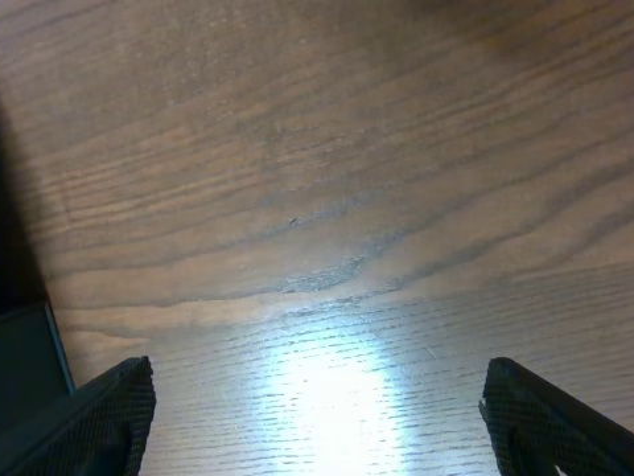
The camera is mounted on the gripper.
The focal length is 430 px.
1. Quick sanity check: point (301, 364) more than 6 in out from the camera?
Yep
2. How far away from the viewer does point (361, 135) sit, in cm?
Somewhere near 22.0 cm.
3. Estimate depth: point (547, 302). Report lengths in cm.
Estimated at 21.5 cm.
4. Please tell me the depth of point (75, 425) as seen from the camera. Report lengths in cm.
The camera is 7.2 cm from point (75, 425).
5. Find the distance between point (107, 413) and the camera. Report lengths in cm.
Roughly 8.2 cm from the viewpoint.
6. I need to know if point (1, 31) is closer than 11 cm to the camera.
Nope
